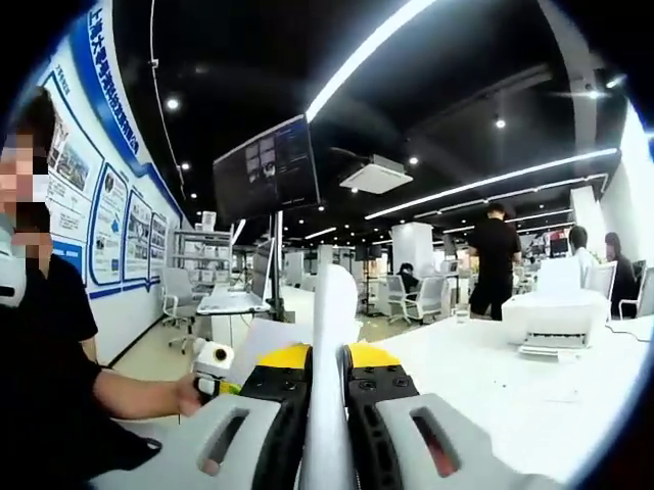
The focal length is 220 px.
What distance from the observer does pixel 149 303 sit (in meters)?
2.42

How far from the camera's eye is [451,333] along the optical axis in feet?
2.38

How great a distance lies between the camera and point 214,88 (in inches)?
66.28

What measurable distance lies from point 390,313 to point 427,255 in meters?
2.71

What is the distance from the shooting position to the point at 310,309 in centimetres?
199.2

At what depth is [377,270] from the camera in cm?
536.2

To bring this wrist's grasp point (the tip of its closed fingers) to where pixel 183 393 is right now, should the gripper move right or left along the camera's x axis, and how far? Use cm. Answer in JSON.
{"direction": "left", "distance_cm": 25.5}

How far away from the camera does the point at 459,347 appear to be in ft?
1.84

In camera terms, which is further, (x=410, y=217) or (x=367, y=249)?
(x=410, y=217)

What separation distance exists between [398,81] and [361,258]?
3.97 metres

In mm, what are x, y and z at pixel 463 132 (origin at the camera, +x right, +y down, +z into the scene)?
(1928, -1652, 2281)

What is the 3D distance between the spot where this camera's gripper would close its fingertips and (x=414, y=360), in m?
0.54

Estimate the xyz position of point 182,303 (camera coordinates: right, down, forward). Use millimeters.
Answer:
(-1729, 661, 2081)

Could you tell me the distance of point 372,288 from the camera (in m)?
4.92

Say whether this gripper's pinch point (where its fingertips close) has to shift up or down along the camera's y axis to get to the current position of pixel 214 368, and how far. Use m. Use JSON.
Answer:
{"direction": "down", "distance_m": 0.144}

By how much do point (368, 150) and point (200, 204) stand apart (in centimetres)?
436.3

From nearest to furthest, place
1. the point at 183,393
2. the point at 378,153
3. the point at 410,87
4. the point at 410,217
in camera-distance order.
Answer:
1. the point at 183,393
2. the point at 410,87
3. the point at 378,153
4. the point at 410,217

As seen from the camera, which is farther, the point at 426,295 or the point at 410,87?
the point at 426,295

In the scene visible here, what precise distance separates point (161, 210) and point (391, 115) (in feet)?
13.35

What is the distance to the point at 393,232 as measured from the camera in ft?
18.94

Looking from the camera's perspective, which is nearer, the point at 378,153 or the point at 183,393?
the point at 183,393

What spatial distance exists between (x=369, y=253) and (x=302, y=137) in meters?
4.48

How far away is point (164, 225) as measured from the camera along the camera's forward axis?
324.9 cm

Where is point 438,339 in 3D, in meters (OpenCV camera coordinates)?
(0.417, 0.343, 0.679)

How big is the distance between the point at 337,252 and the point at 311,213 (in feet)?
3.76

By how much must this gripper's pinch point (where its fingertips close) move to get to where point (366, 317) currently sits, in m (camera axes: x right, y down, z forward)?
(0.759, 1.335, 3.961)

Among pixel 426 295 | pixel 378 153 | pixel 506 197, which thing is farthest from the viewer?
pixel 506 197
